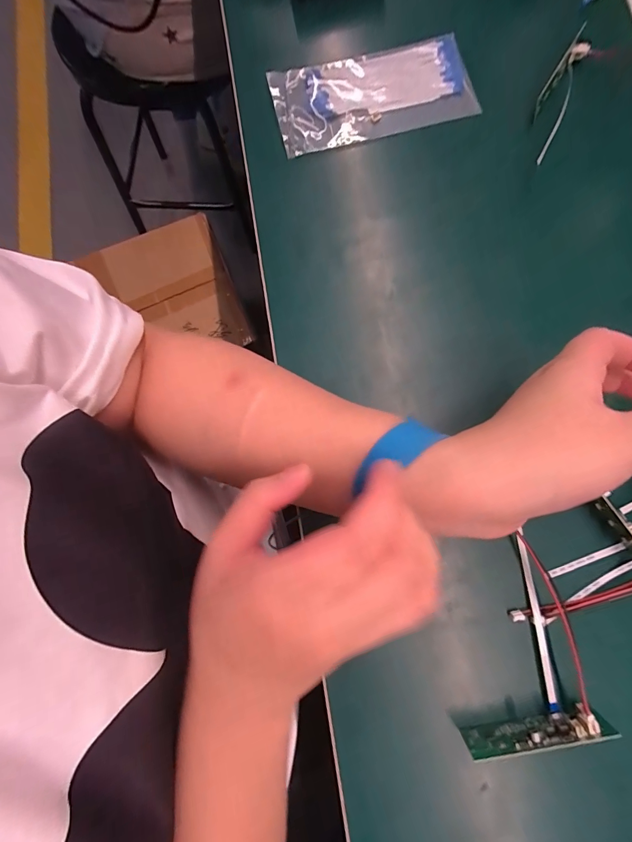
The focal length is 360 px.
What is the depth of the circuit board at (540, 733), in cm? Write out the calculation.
Endpoints: (465, 745), (605, 719)
True size ~ 8.4 cm
Apparent size = sqrt((605 - 465)**2 + (745 - 719)**2) = 142 px
Distance from the camera = focal length * true size / apparent size = 360 * 8.4 / 142 = 21.3 cm
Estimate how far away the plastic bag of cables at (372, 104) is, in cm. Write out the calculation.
Endpoints: (275, 115), (467, 74)
True size ~ 16.0 cm
Apparent size = sqrt((467 - 275)**2 + (115 - 74)**2) = 196 px
Distance from the camera = focal length * true size / apparent size = 360 * 16.0 / 196 = 29.4 cm
